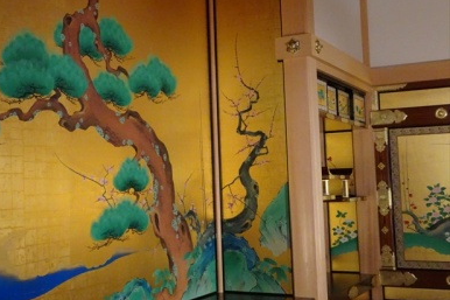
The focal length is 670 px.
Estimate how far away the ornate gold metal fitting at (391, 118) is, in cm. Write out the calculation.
Edges: (370, 118), (407, 116)
True size ≈ 37.7 cm
Size in the image = sqrt((407 - 370)^2 + (118 - 116)^2) = 37 px
Depth = focal length * true size / size in the image = 670 * 37.7 / 37 = 682.7 cm
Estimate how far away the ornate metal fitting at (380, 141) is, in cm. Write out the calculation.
Edges: (380, 128), (381, 152)
True size ≈ 24.1 cm
Size in the image = sqrt((381 - 380)^2 + (152 - 128)^2) = 24 px
Depth = focal length * true size / size in the image = 670 * 24.1 / 24 = 672.8 cm
